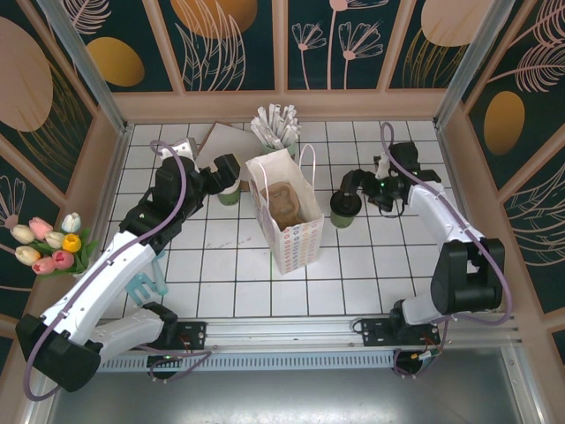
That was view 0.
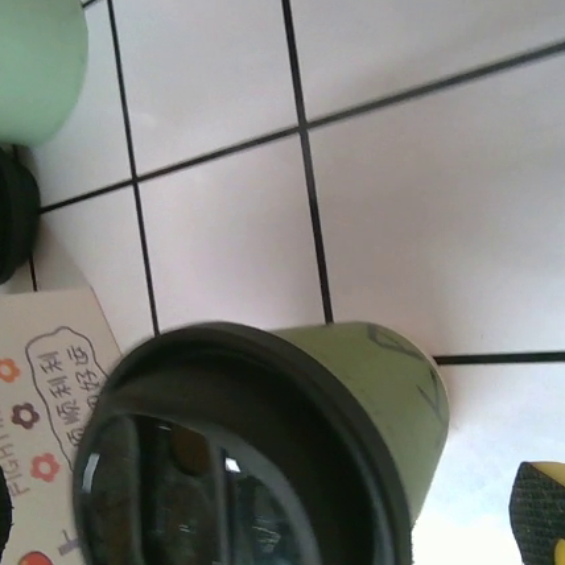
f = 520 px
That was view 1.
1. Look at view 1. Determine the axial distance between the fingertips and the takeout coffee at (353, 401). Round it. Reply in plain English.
2 cm forward.
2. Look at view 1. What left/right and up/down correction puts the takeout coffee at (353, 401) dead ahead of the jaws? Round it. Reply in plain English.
The offset is 2 cm right and 0 cm up.
